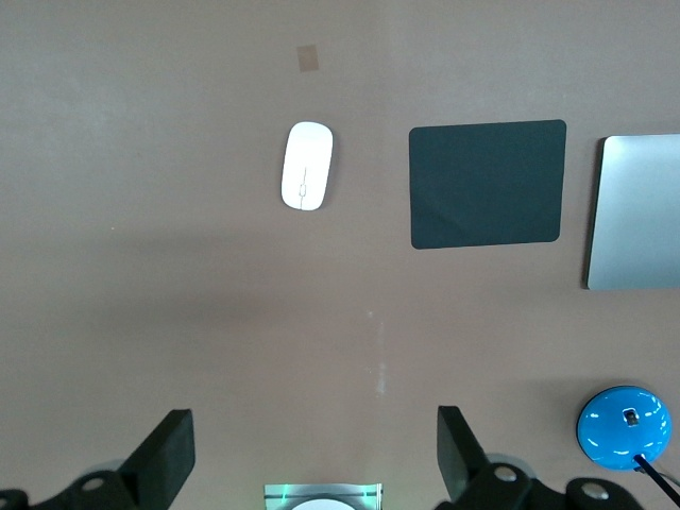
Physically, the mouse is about 4.4 inches in length.
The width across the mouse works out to 2.3 inches.
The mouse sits 20.6 inches from the camera.
